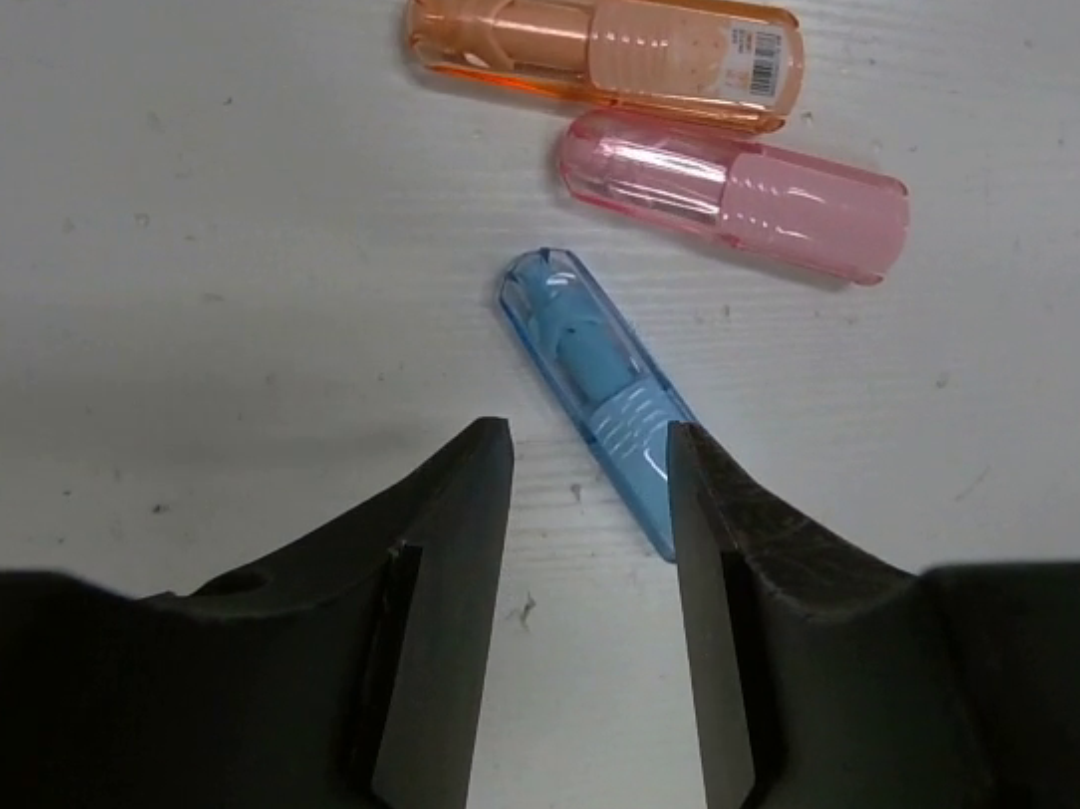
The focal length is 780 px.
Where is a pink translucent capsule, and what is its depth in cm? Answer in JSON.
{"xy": [732, 196], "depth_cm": 17.4}
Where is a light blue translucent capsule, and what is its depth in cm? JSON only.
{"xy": [596, 385], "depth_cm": 17.6}
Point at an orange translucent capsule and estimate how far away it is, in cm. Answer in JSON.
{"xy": [602, 48], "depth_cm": 16.0}
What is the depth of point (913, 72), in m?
0.192
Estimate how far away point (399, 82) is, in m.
0.163
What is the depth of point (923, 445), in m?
0.216
